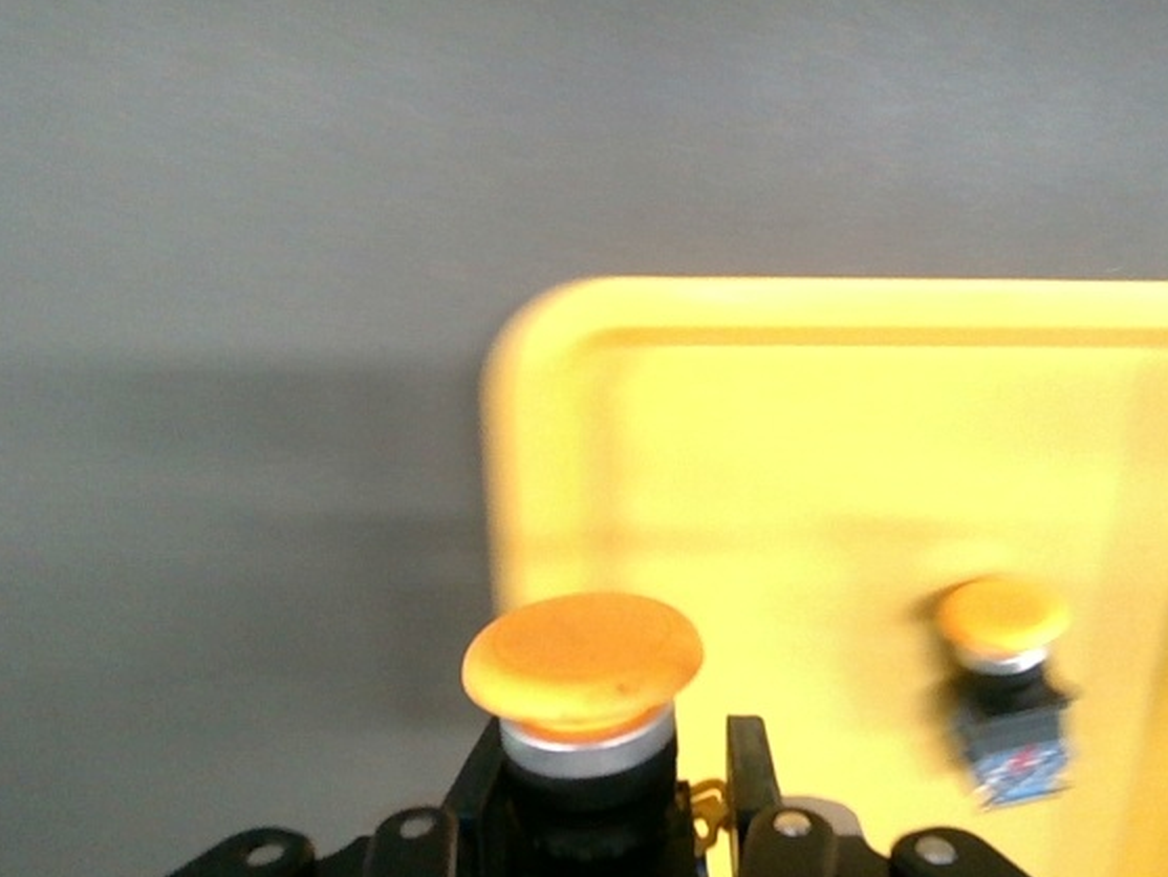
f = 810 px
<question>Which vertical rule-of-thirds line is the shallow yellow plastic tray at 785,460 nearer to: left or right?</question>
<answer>right</answer>
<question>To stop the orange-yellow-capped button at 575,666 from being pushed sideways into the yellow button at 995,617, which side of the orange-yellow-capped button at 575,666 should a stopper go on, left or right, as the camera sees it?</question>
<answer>right</answer>
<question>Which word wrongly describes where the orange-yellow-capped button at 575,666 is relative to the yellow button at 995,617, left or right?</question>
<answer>right</answer>
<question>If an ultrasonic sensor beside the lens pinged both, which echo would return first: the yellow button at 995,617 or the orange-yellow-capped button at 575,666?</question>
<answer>the orange-yellow-capped button</answer>
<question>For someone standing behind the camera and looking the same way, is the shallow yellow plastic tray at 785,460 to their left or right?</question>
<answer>right</answer>
